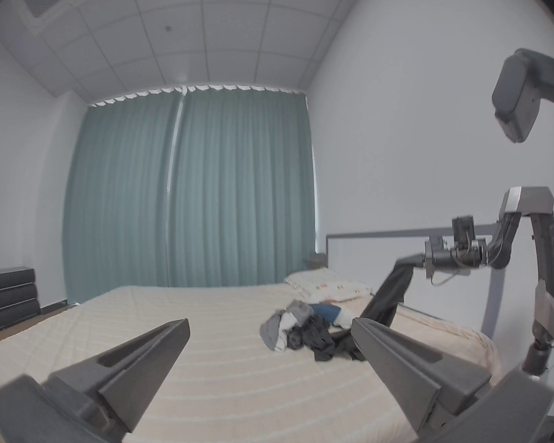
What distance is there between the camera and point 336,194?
64.76 inches

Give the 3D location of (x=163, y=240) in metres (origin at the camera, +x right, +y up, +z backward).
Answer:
(-1.225, -0.196, -1.702)

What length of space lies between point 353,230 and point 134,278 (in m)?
2.296

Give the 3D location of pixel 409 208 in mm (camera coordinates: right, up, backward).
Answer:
(729, 84, -851)

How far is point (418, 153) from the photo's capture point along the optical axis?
77.0 centimetres

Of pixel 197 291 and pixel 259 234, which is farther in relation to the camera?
pixel 259 234

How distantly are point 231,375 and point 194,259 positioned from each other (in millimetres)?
1547

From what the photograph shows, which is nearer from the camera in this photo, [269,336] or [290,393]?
[290,393]

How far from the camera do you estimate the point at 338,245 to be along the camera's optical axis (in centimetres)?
155.4

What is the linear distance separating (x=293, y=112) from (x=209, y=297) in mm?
2417

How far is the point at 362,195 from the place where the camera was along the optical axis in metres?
1.273

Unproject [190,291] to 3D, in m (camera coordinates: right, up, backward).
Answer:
(-0.725, -0.580, -1.310)

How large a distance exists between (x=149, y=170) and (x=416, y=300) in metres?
2.629

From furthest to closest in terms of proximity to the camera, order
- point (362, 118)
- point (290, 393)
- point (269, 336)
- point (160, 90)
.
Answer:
point (160, 90) → point (362, 118) → point (269, 336) → point (290, 393)

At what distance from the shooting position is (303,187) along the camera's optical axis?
7.018 ft

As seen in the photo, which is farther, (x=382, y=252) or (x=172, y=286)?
(x=172, y=286)

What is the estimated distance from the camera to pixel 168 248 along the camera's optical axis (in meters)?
1.699

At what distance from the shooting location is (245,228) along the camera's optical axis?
6.316 ft

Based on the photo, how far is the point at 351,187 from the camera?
1413mm

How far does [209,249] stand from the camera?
1816 mm

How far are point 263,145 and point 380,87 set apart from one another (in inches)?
55.55

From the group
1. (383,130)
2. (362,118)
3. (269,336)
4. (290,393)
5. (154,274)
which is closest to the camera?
(290,393)

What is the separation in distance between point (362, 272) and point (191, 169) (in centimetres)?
197.3
